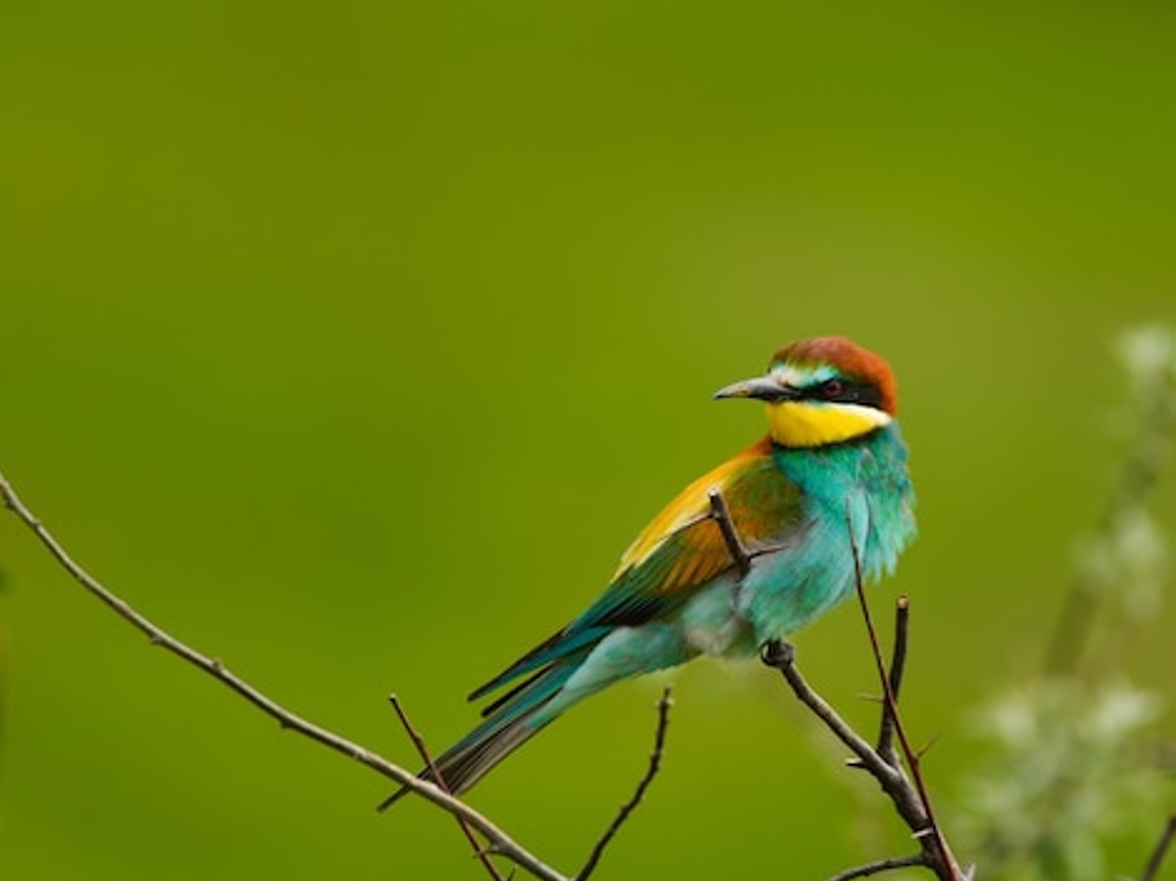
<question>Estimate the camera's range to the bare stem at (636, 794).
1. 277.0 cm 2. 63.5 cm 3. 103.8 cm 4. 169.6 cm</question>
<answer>3. 103.8 cm</answer>
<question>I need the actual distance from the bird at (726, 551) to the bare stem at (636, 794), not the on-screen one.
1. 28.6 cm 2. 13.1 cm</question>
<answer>1. 28.6 cm</answer>
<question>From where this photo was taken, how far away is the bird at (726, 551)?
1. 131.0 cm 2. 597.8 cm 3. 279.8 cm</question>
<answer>1. 131.0 cm</answer>
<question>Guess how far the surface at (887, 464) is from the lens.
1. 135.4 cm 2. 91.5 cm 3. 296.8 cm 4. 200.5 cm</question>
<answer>1. 135.4 cm</answer>
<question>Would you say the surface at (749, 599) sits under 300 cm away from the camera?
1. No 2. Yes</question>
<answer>2. Yes</answer>
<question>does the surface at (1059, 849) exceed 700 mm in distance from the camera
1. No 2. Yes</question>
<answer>2. Yes</answer>
